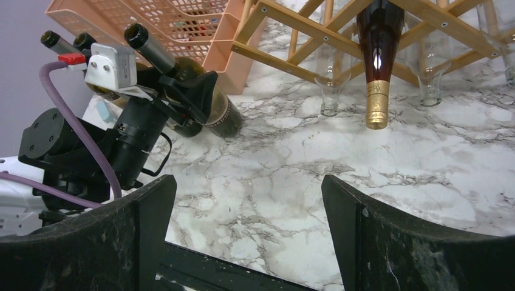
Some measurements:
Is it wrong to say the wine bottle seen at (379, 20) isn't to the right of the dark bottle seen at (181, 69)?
yes

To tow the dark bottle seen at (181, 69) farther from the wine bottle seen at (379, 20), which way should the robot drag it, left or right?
left

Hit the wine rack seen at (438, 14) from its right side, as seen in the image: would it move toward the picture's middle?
yes

